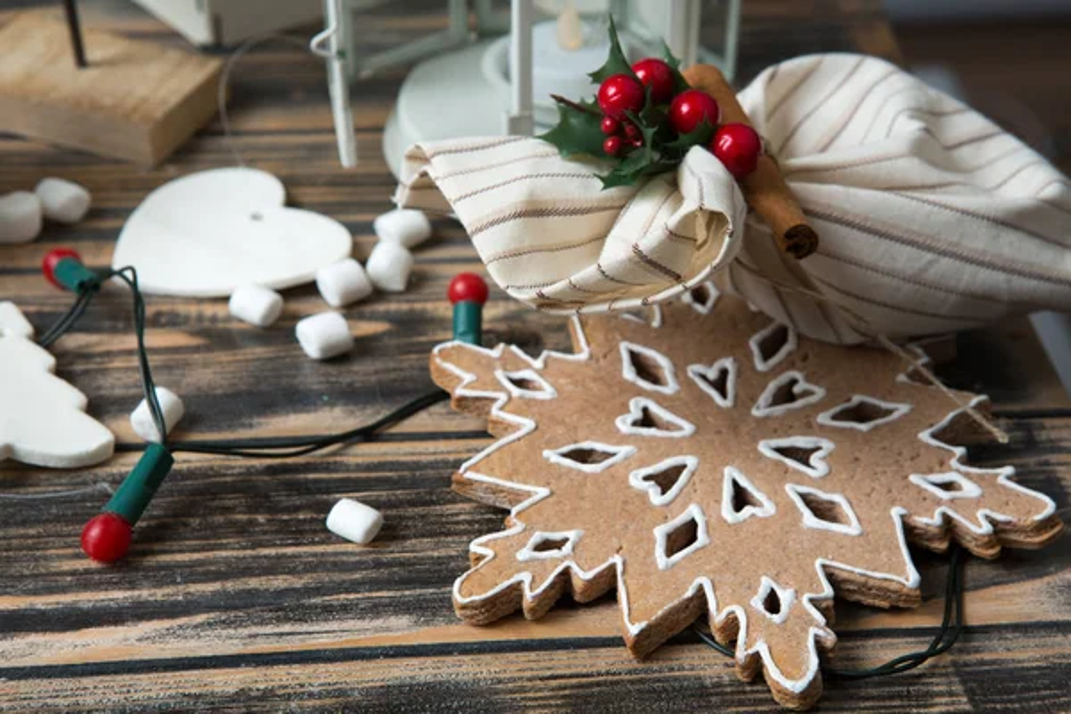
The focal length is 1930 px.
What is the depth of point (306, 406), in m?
0.61
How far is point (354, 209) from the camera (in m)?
0.70
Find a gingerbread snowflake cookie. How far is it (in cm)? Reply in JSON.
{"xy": [720, 482], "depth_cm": 56.2}
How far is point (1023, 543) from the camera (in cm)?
55.2
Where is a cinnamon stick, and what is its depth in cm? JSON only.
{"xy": [763, 175], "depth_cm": 56.8}
